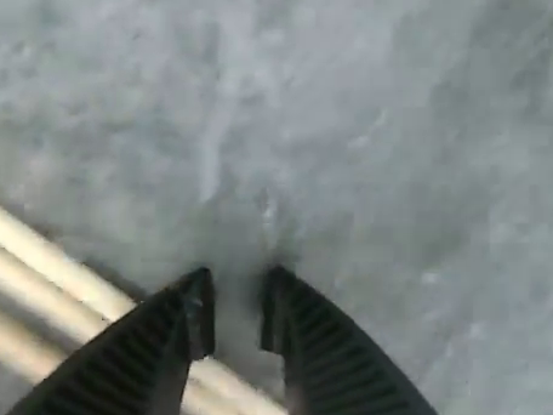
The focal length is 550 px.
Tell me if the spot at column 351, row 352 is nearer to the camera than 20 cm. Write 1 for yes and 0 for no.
1
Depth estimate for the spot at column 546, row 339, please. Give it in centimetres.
From the viewpoint of this photo, the spot at column 546, row 339 is 15.8 cm away.
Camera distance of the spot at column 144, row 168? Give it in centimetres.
The depth at the spot at column 144, row 168 is 11.0 cm.
